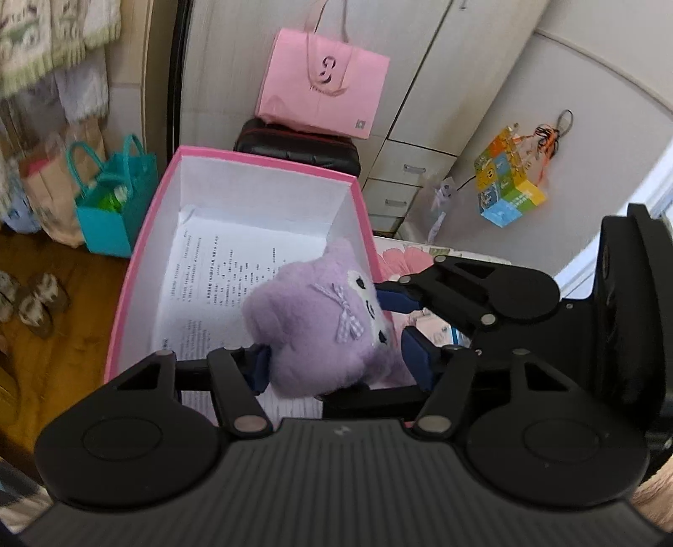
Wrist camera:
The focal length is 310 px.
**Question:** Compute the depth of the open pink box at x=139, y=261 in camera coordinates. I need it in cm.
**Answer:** 20.8cm

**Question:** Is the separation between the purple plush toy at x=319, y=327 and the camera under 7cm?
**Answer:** no

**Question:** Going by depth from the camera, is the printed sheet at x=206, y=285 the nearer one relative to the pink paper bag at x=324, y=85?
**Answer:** yes

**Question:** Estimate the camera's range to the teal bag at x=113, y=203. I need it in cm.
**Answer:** 73.5cm

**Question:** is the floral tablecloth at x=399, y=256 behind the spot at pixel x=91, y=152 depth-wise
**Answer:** no

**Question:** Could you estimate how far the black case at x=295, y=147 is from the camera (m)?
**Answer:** 0.790m

